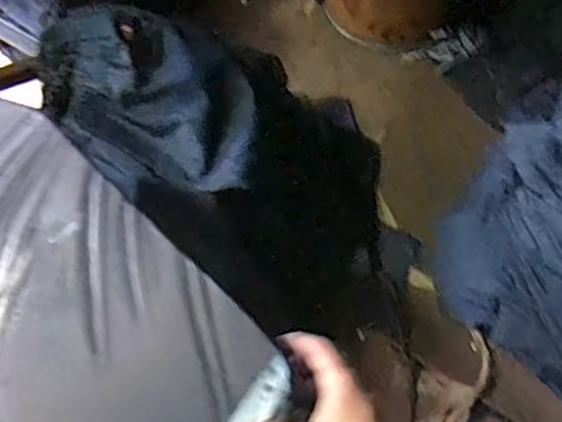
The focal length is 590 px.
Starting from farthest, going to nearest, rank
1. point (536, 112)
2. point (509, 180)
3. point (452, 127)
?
point (452, 127) > point (536, 112) > point (509, 180)

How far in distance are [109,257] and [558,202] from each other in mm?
695

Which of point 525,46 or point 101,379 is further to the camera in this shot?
point 525,46

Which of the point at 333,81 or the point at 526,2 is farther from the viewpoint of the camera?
the point at 333,81

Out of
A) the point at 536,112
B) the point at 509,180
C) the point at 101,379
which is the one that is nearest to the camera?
the point at 101,379

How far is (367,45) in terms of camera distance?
152.2cm

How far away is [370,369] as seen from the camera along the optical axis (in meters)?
1.299

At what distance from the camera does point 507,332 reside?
3.630 ft

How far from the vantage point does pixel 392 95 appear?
1533mm

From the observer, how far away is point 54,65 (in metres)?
0.866

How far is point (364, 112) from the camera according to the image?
157.6 cm

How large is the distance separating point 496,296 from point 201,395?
768 mm

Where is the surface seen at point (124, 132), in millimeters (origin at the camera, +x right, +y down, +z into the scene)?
(-234, -119, 878)

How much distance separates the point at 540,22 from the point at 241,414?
3.912ft

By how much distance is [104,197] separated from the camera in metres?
0.569

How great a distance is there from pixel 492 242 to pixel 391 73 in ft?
1.910

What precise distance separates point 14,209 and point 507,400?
3.564ft

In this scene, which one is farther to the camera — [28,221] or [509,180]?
[509,180]

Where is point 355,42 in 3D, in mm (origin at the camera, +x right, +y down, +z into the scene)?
(200, -454, 1525)

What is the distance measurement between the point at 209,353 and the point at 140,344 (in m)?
0.061

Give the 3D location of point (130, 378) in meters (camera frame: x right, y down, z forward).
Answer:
(-0.127, 0.139, 0.524)

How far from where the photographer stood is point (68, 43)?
854mm

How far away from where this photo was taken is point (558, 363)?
3.482ft
